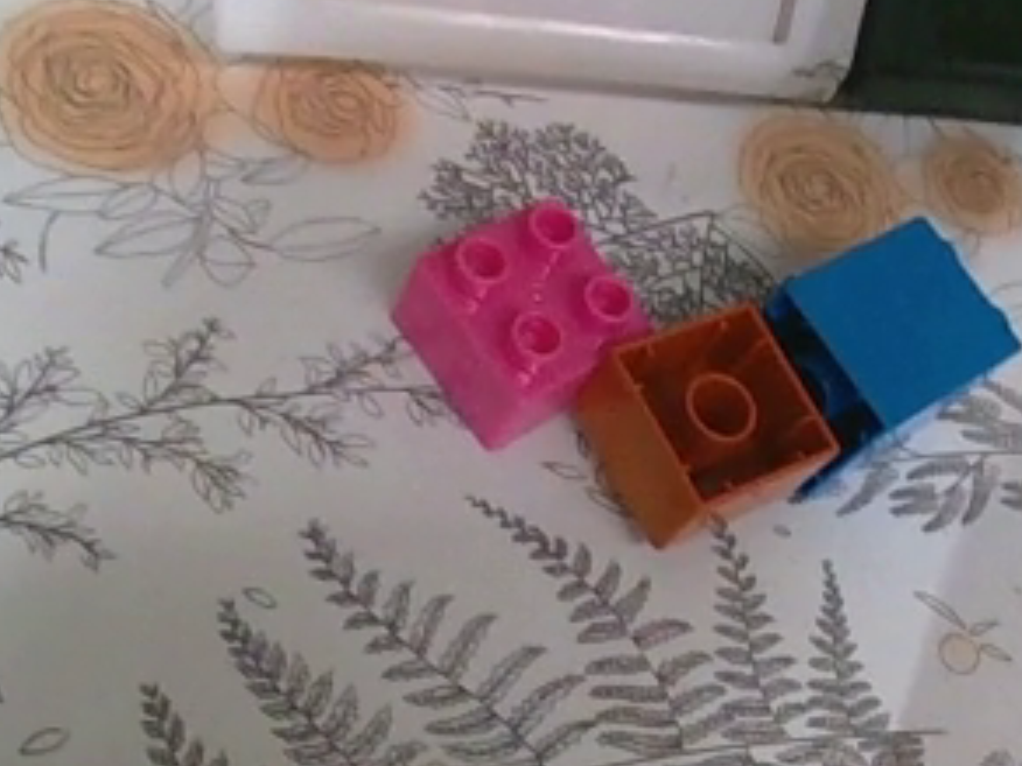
### Does a push to the left in the image carry the blue brick at (883,330) toward or away from the magenta-pink lego at (509,309)?
[a] toward [b] away from
[a]

### If you walked around to the far side and faced the camera, would the magenta-pink lego at (509,309) be on your right or left relative to the blue brick at (883,330)?
[a] left [b] right
[b]

